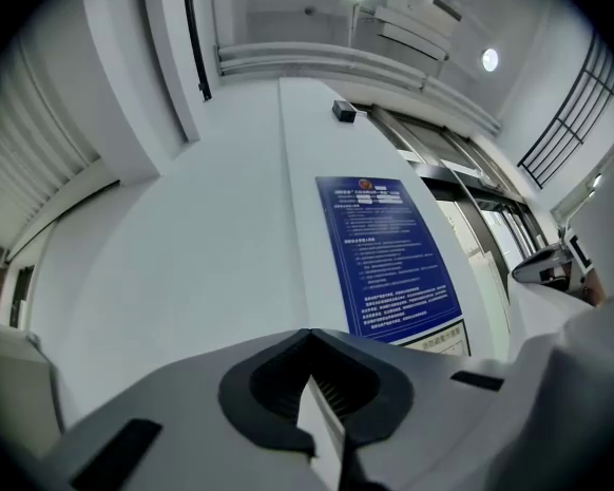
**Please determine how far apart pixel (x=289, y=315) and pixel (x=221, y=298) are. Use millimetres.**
142 mm.

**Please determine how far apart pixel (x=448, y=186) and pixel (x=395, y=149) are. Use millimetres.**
870 mm.

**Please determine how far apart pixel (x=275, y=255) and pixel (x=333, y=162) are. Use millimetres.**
384 mm.

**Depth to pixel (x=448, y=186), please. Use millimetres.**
1025 mm.

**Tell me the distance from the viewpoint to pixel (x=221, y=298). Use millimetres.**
287 mm.

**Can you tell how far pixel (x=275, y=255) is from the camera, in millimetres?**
336 mm.

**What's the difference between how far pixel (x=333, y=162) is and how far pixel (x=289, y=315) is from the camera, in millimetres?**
232 mm.

